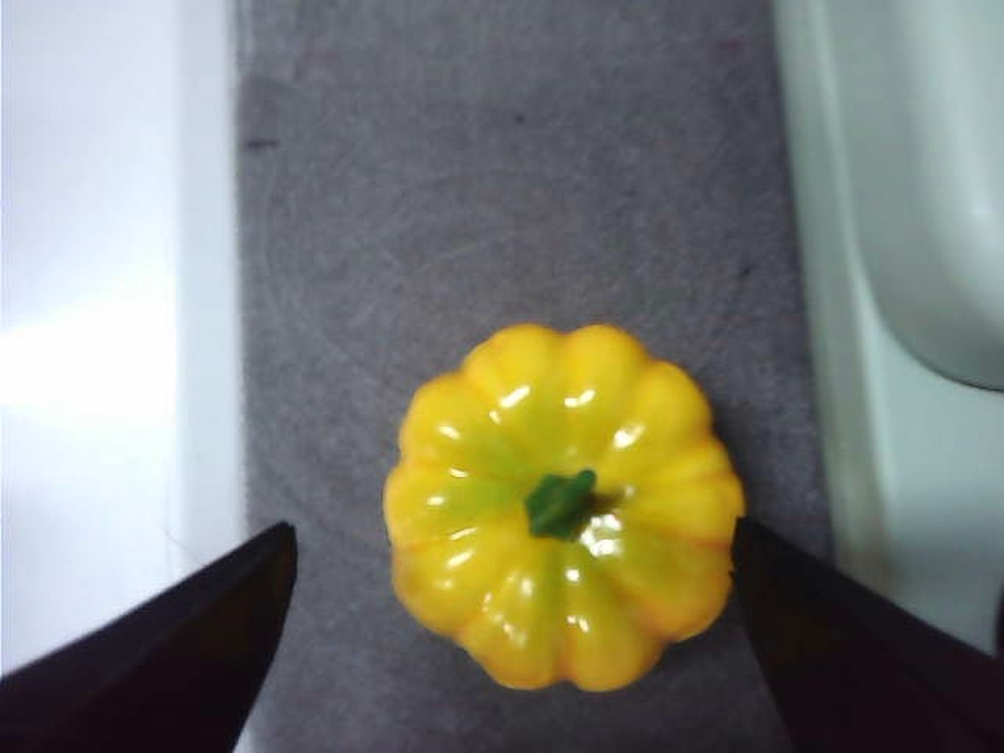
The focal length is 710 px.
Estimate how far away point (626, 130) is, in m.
0.204
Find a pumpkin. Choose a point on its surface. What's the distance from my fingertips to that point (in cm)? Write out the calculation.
Where the fingertips would meet: pixel (520, 544), depth ≈ 12.3 cm
Pumpkin: pixel (628, 455), depth ≈ 14.4 cm
Forward = object depth - fingertip depth = 14.4 - 12.3 = 2.1 cm
Right of the fingertips ≈ 2.2 cm
Down from the fingertips ≈ -1.3 cm
Distance = sqrt(forward^2 + right^2 + down^2) = sqrt(2.1^2 + 2.2^2 + (-1.3)^2) = 3.3 cm
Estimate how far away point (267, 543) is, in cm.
11.1
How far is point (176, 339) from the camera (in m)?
0.198
